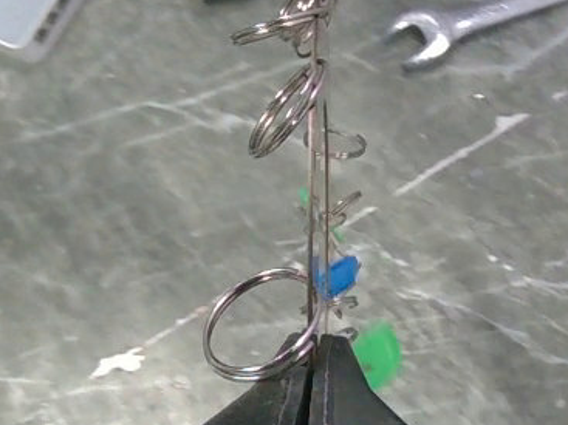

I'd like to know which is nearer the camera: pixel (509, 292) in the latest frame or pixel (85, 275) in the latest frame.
Pixel (509, 292) in the latest frame is the nearer one.
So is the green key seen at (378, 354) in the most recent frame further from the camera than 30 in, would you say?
no
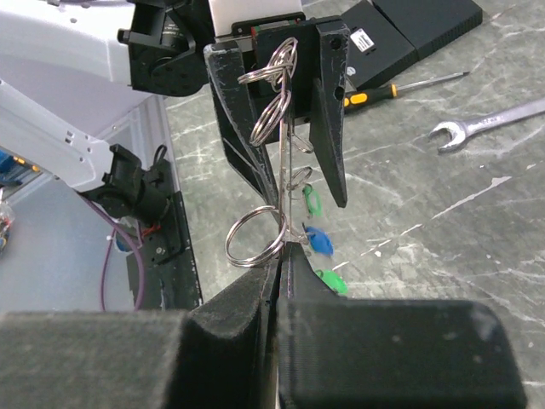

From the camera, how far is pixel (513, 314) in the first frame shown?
About 15.1 in from the camera.
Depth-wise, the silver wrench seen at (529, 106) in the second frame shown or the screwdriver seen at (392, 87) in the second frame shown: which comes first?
I'd say the silver wrench.
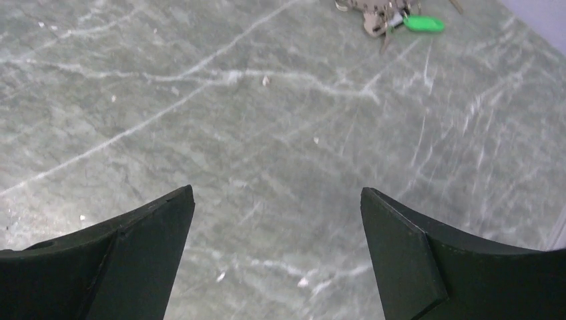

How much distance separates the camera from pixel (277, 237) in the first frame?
About 17.4 in from the camera.
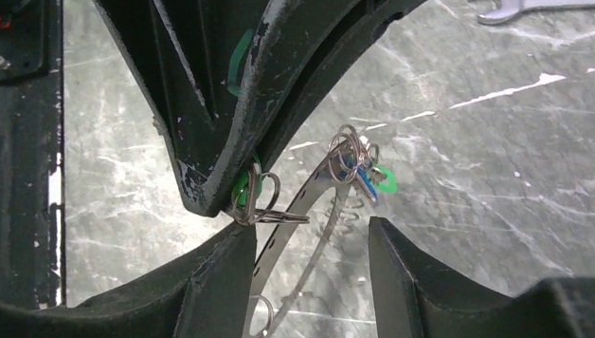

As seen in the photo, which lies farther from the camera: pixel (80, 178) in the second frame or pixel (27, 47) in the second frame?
It's pixel (80, 178) in the second frame.
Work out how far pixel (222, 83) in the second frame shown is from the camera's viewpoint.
9.1 in from the camera.
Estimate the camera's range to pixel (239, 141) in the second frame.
Somewhere near 11.0 in.
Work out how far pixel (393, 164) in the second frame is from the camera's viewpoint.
The camera is 18.9 in from pixel (393, 164) in the second frame.
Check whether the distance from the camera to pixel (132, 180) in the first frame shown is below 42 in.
yes
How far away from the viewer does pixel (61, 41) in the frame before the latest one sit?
Pixel (61, 41) in the frame before the latest one sits about 10.3 in away.
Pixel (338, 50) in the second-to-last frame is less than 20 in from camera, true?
yes
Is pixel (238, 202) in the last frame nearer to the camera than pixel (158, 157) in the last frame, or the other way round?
It's pixel (238, 202) in the last frame.
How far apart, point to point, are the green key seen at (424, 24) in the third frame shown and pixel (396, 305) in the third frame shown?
~12.0 in
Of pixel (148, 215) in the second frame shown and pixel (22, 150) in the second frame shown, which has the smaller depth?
Pixel (22, 150) in the second frame shown is in front.
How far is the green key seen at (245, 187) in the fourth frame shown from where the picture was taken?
It's 4.8 in away.
